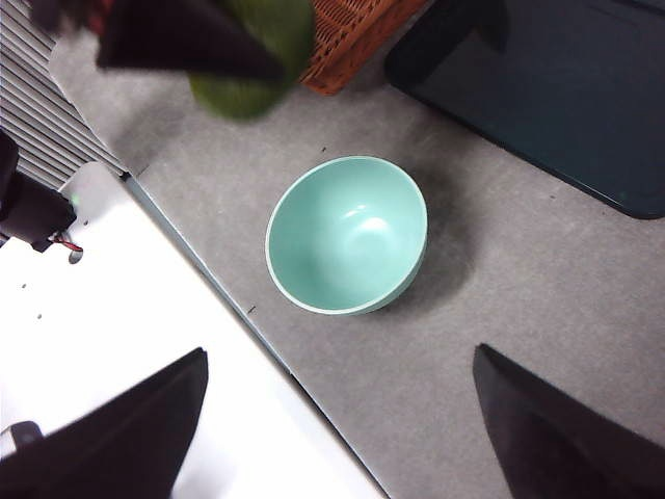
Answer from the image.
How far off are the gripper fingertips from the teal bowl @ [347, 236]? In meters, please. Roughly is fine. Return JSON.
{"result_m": 0.26}

